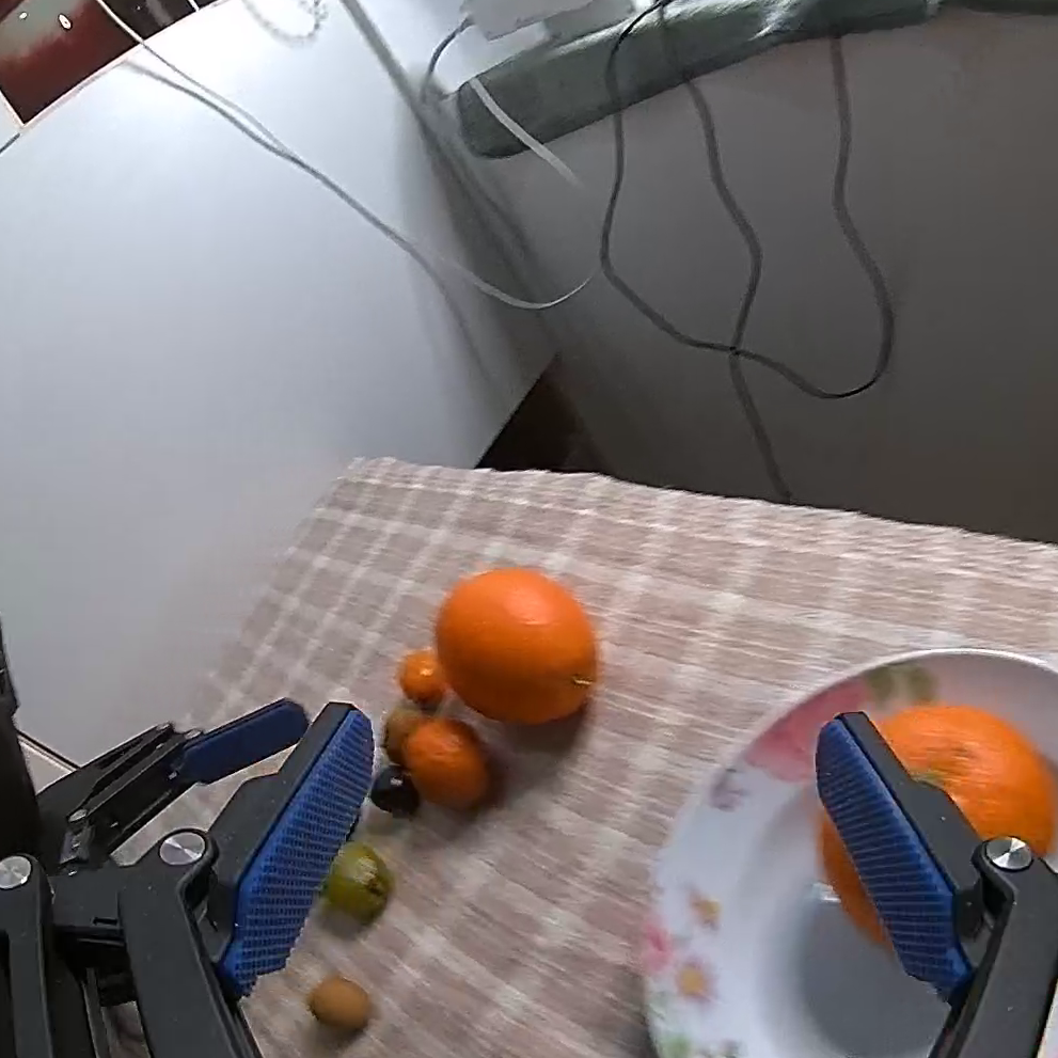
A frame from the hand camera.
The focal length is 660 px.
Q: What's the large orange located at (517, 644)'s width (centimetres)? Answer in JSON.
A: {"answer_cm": 6.6}
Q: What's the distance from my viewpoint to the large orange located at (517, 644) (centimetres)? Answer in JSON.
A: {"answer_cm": 25.4}
